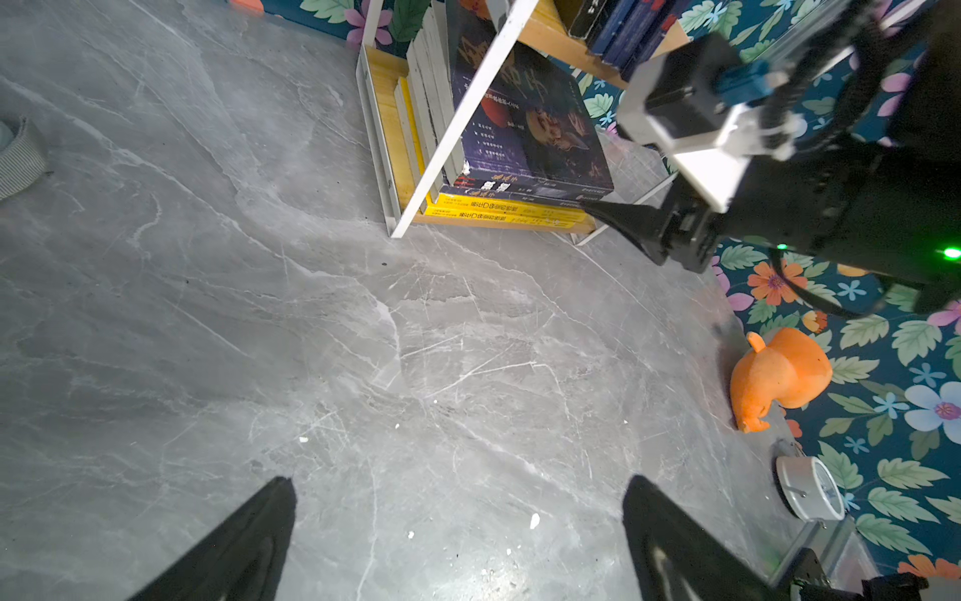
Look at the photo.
Compared with the jaws, is the dark book located at [578, 26] on the left or the right? -> right
From fingertips to the white post located at [468, 109], what's the distance? No need to be exact. -> roughly 8 in
Along the approach direction, how far must the gripper still advance to reach the dark book located at [578, 26]? No need to be exact. -> roughly 7 in
Seen from my wrist camera, is the dark book located at [578, 26] above or below my line, and how far? No need to be exact. -> 5 in up
